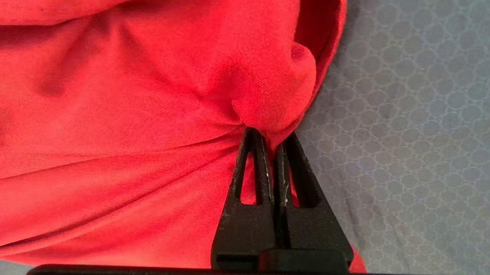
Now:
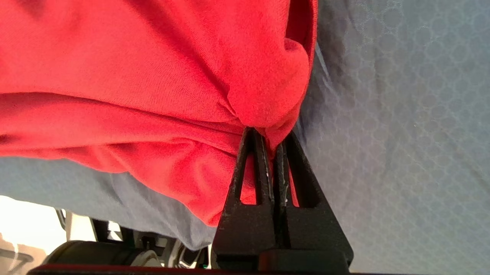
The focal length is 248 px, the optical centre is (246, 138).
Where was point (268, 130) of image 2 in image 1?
on the gripper
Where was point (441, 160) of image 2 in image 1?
out of view
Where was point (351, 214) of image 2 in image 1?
out of view
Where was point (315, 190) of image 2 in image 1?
on the gripper
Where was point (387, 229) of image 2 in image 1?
out of view
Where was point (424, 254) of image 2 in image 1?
out of view
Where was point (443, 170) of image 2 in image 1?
out of view
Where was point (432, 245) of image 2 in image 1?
out of view
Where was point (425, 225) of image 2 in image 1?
out of view
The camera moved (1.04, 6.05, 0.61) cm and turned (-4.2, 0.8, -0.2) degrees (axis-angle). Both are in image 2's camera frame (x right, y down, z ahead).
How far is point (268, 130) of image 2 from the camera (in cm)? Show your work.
In image 1: it moves with the camera, so can't triangulate
Depth by eye ≈ 11.0 cm
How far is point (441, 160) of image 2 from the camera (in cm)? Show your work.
In image 1: out of view, so can't triangulate
Depth by eye ≈ 12.5 cm
